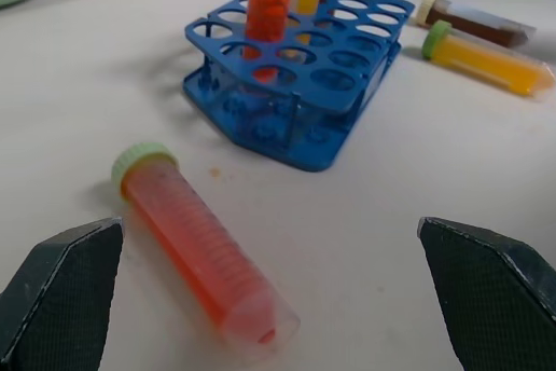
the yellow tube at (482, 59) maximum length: 11 centimeters
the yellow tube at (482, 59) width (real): 3 centimeters
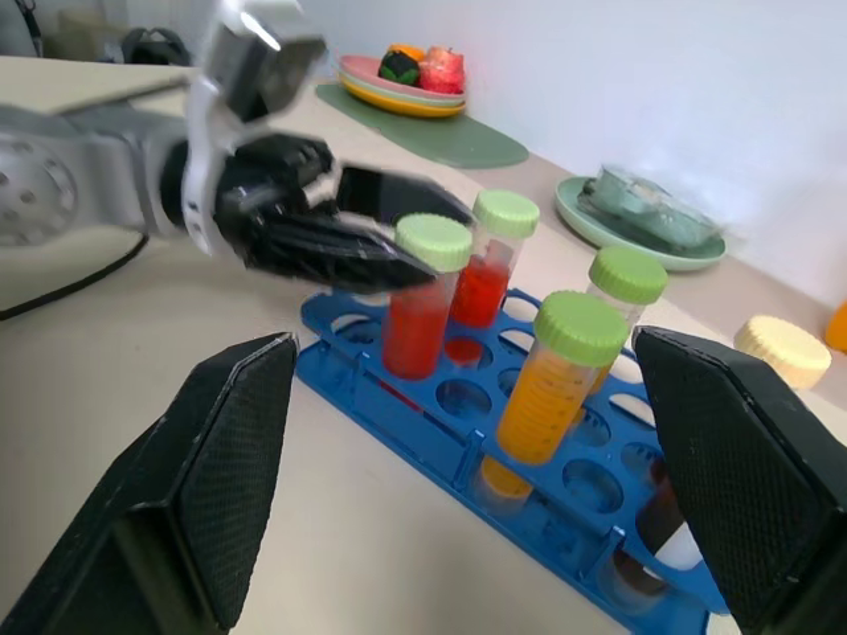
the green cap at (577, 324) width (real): 3 centimeters
